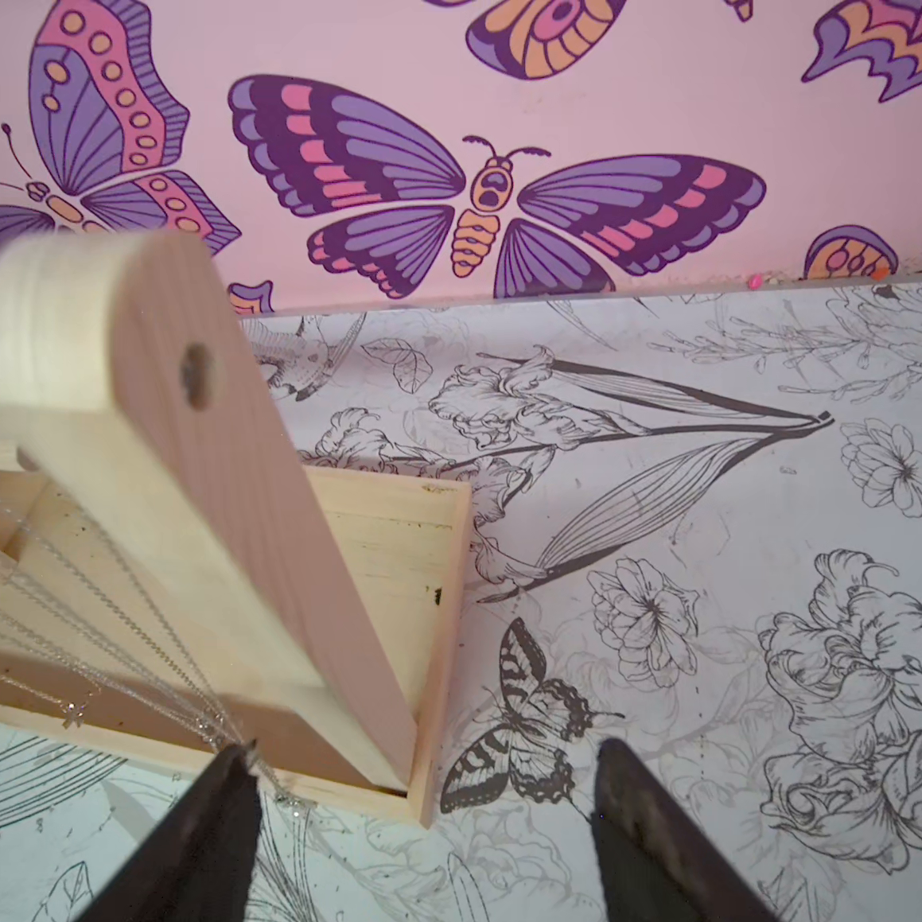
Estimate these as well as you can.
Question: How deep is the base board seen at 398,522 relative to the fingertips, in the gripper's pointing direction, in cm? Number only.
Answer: 21.6

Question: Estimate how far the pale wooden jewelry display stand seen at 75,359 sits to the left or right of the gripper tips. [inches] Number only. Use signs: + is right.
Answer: -1.4

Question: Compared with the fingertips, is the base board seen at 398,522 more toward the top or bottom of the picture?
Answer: top

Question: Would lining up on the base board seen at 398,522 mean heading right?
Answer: no

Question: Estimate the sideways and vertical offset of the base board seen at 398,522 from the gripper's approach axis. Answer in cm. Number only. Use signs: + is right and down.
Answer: -1.5, 8.5

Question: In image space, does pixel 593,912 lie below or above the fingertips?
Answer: below

